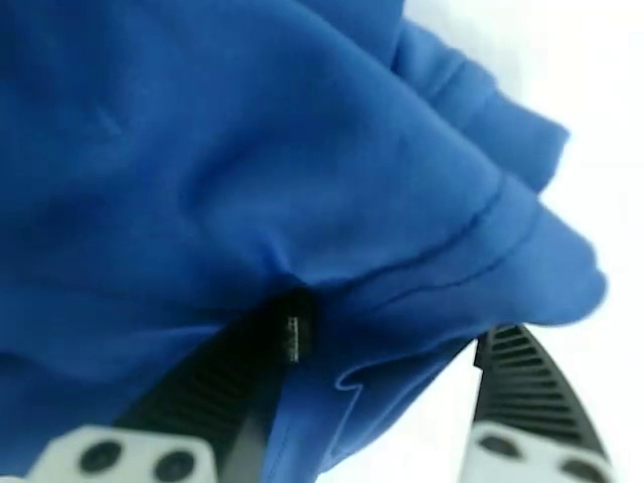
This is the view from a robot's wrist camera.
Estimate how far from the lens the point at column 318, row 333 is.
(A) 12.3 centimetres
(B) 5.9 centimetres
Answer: (A)
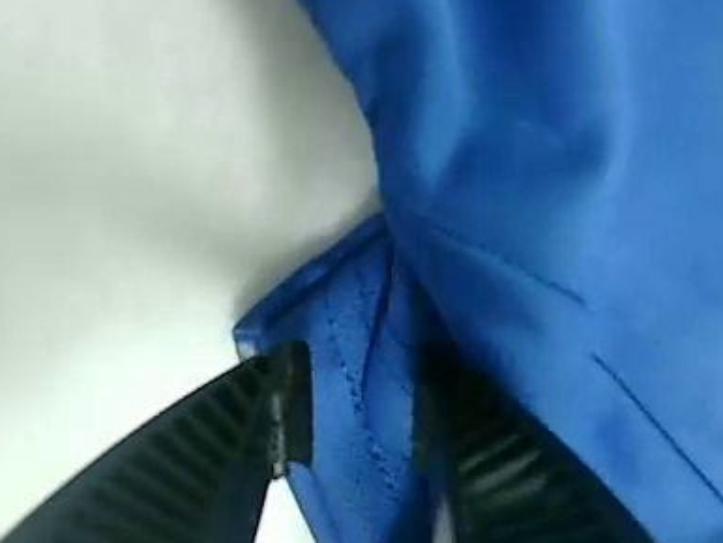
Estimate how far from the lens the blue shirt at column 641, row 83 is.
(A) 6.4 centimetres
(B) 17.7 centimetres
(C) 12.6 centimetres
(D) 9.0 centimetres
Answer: (C)
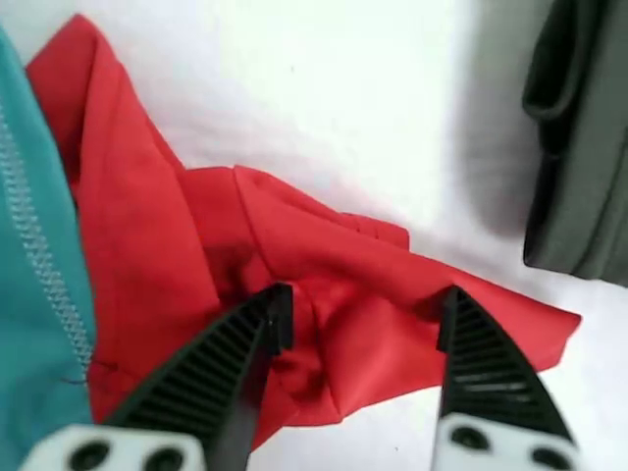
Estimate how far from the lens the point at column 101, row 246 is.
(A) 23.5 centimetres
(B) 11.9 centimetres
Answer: (B)
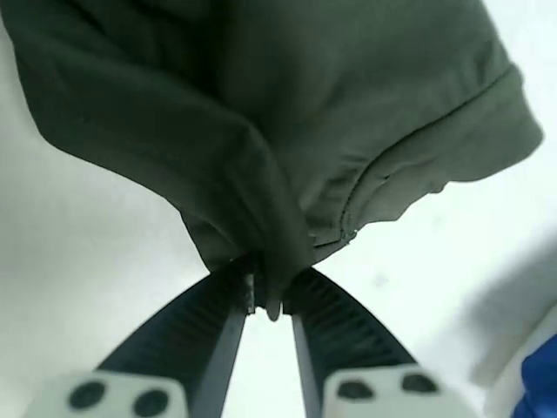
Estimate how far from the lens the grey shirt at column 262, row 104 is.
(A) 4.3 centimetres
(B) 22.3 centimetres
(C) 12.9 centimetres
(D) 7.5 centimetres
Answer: (C)
